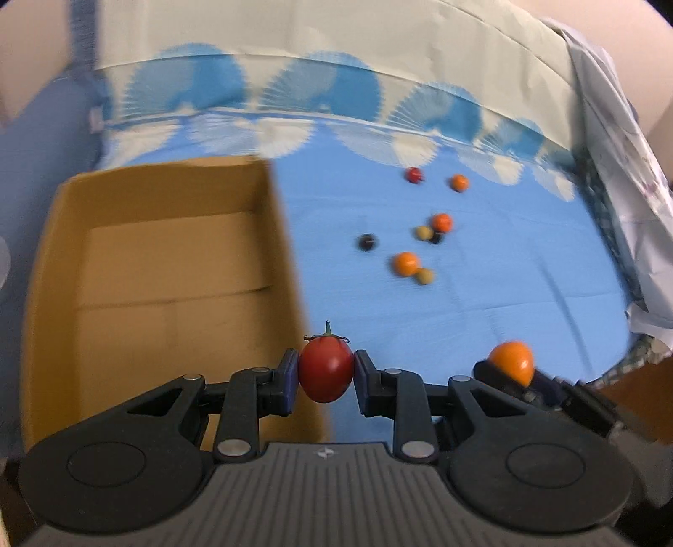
Relative to the red tomato at (x=326, y=369), the open cardboard box at (x=160, y=269) is further back by 24 centimetres.
The picture puts pixel (x=189, y=389) at a depth of 9 centimetres.
Checking pixel (x=398, y=448) against the blue cloth at (x=505, y=295), the farther from the camera turns out to be the blue cloth at (x=505, y=295).
